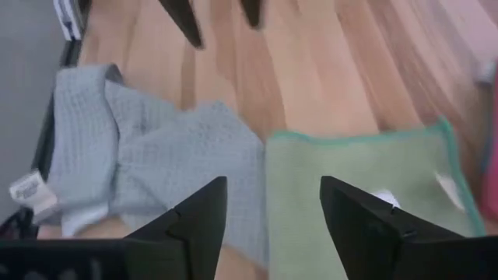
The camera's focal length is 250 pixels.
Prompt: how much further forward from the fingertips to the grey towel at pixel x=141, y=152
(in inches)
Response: 4.5 in

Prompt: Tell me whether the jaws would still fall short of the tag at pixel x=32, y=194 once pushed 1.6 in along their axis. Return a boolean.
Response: true

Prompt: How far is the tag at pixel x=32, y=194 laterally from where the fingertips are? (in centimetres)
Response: left by 19.3 cm

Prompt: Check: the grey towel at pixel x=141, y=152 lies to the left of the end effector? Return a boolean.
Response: true

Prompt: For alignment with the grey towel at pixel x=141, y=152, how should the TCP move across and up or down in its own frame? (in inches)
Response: left by 4.3 in; down by 1.4 in

